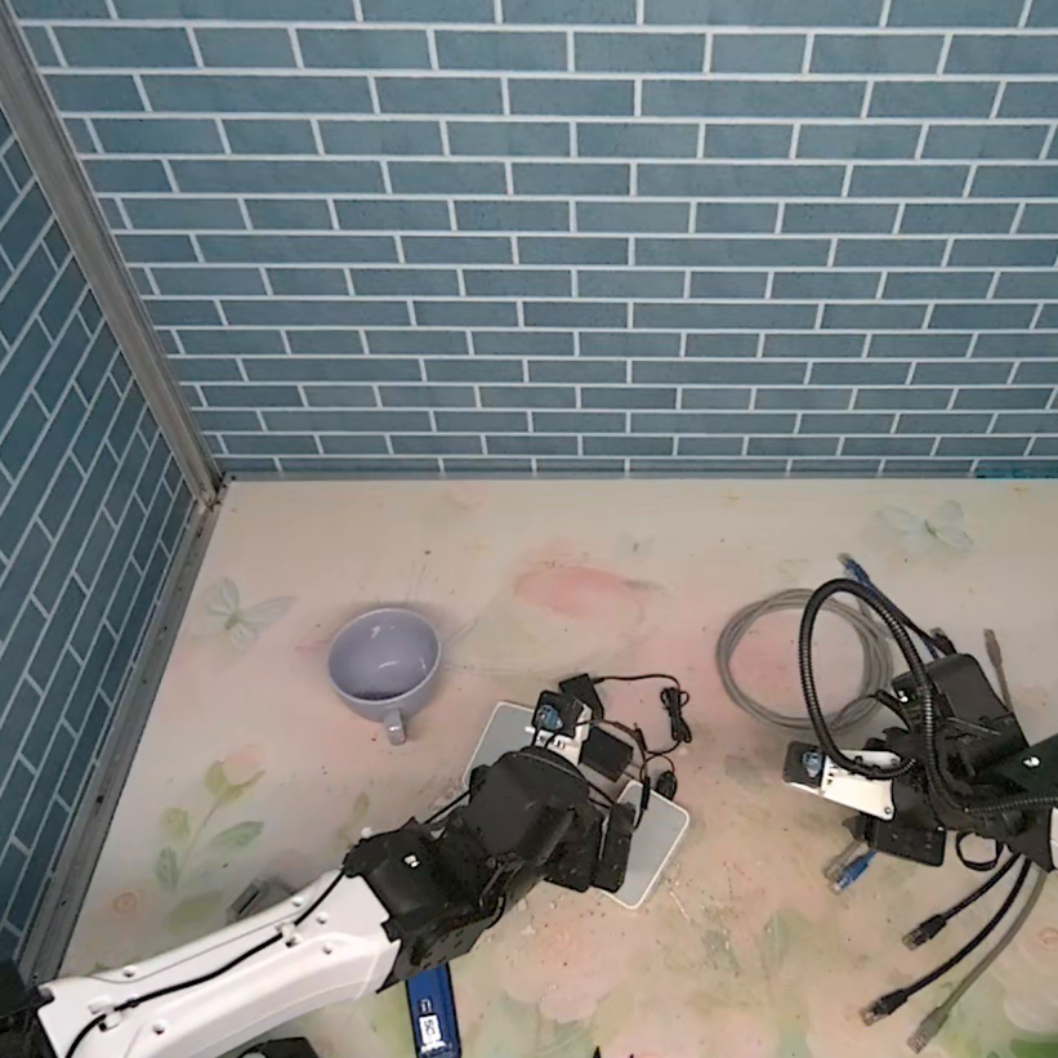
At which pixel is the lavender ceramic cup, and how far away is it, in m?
(382, 660), 1.028 m
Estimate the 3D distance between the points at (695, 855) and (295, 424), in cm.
73.6
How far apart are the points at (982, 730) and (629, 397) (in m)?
0.660
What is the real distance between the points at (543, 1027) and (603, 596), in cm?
47.4
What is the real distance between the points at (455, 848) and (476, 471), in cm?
72.1
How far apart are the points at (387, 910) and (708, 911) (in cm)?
40.5
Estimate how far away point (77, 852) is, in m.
0.970
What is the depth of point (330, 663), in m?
0.975
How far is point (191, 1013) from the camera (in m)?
0.470
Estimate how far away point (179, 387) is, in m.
1.161
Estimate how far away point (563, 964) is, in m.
0.852
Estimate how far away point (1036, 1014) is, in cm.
83.3
